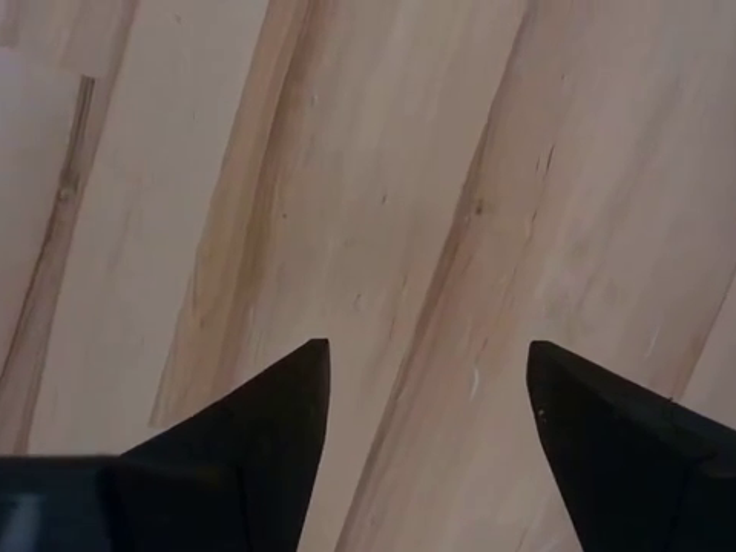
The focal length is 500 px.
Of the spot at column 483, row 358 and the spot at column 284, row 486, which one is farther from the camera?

My answer is the spot at column 483, row 358.

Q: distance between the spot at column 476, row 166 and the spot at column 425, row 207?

~2.7 cm

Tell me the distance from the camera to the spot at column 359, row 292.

20.5 cm, roughly.

